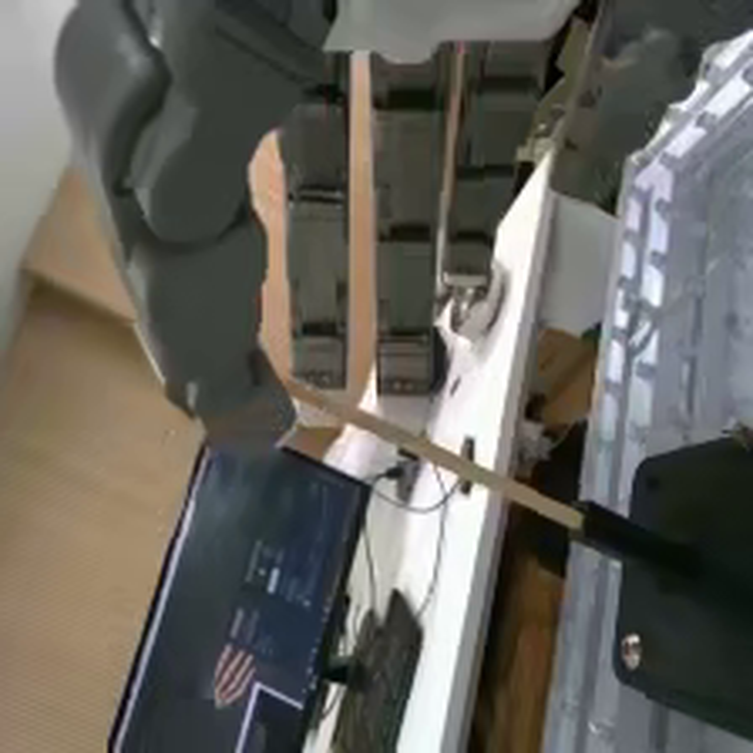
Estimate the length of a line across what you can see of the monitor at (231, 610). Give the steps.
Physical size: about 32.2 cm
Opposite edges: (158, 588), (332, 641)
Apparent size = sqrt((332 - 158)^2 + (641 - 588)^2) = 182 px
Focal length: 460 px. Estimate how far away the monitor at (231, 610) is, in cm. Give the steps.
Distance from the camera = focal length * physical size / apparent size = 460 * 32.2 / 182 = 81.4 cm
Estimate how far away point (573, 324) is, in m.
0.659
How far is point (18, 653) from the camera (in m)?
2.137
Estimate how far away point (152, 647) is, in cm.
81.1
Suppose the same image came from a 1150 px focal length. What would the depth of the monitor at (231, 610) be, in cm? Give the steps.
Distance from the camera = focal length * physical size / apparent size = 1150 * 32.2 / 182 = 203.5 cm
